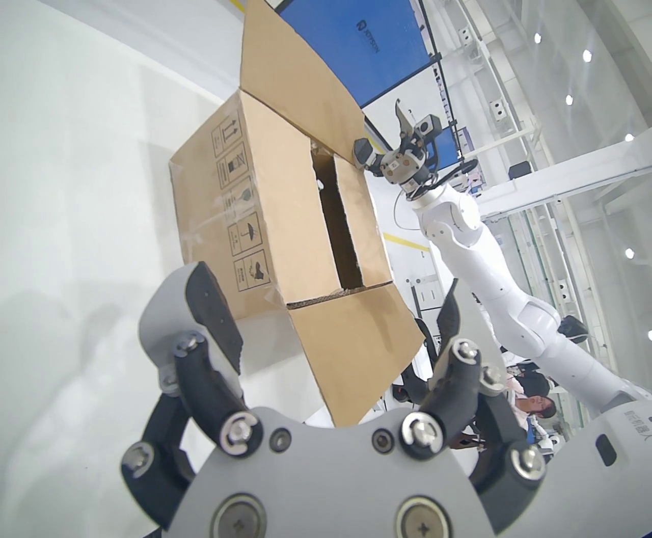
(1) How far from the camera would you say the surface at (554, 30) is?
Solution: 3.73 m
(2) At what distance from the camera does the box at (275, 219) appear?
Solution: 0.24 m
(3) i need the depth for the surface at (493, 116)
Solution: 4.98 m
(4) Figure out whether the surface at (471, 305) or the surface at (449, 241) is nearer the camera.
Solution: The surface at (471, 305)
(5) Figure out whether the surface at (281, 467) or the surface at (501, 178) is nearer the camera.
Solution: The surface at (281, 467)
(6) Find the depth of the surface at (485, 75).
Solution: 4.77 m
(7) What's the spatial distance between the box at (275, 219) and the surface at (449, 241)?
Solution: 0.35 m
